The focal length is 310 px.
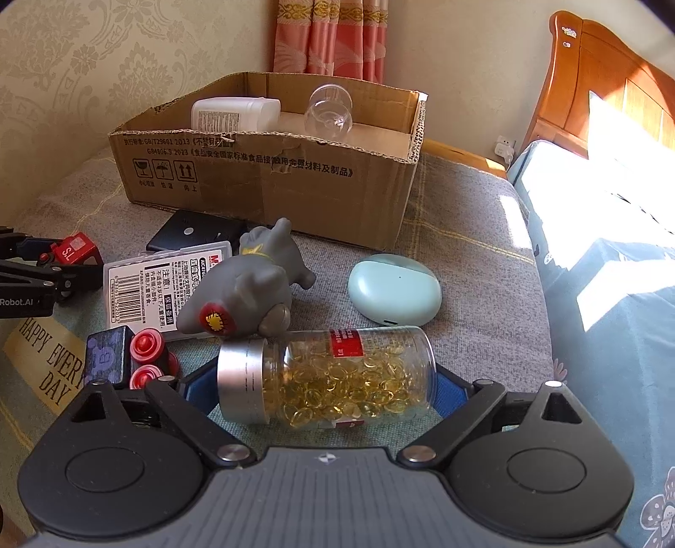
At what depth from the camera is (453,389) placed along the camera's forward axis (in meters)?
0.101

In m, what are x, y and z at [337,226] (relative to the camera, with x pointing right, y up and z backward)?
(0.008, 0.043, -0.218)

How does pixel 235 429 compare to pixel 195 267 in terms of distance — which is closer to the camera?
pixel 235 429

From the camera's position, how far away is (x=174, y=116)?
0.877ft

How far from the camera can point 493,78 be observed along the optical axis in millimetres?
956

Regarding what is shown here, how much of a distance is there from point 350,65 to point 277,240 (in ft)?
3.186

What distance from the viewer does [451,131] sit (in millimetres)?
1205

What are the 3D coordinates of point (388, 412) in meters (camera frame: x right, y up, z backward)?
(0.023, -0.046, -0.110)

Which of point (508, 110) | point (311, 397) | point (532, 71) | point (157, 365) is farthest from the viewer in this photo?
point (508, 110)

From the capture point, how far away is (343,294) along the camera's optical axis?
0.204 meters

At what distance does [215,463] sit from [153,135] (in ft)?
0.756

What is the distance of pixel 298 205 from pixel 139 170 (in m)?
0.146

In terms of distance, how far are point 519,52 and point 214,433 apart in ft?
4.921

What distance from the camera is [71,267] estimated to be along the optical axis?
161 mm

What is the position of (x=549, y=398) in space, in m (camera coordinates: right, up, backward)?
(0.064, -0.031, -0.069)

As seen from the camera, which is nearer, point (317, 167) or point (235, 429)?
point (235, 429)

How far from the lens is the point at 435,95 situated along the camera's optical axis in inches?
43.43

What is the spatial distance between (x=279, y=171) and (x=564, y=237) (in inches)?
31.06

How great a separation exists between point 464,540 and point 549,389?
0.062 m

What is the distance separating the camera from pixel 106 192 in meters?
0.267

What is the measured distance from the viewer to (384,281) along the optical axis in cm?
18.4

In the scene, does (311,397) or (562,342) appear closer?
(311,397)

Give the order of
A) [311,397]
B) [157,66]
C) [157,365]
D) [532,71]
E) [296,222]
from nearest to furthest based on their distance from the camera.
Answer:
1. [311,397]
2. [157,365]
3. [296,222]
4. [157,66]
5. [532,71]
